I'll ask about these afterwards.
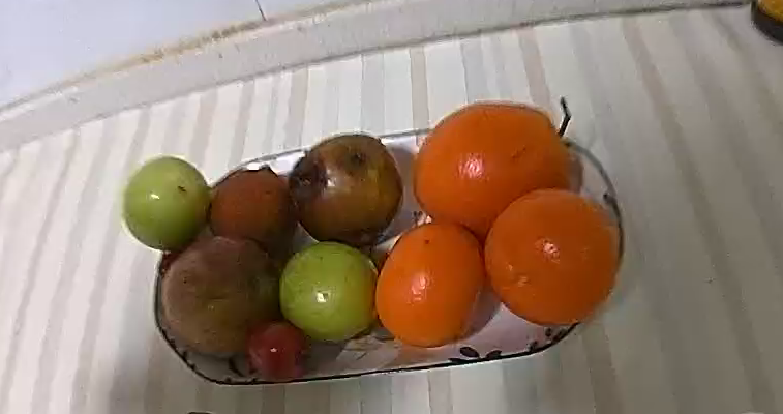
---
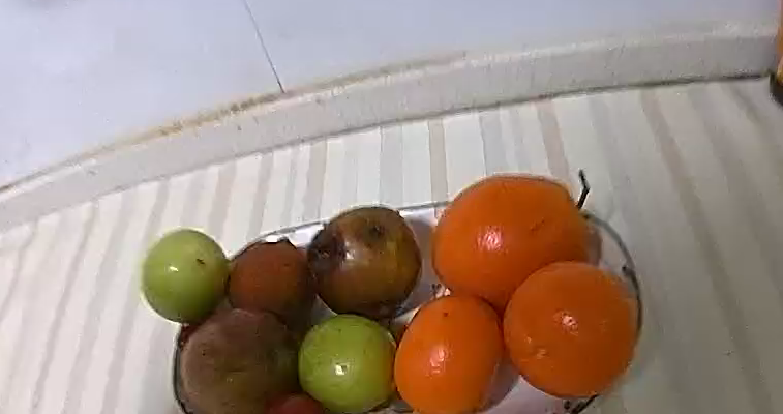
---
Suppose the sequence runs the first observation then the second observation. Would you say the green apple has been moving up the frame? No.
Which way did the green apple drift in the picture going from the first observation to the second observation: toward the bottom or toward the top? Toward the bottom.
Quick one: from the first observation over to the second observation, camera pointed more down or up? Up.
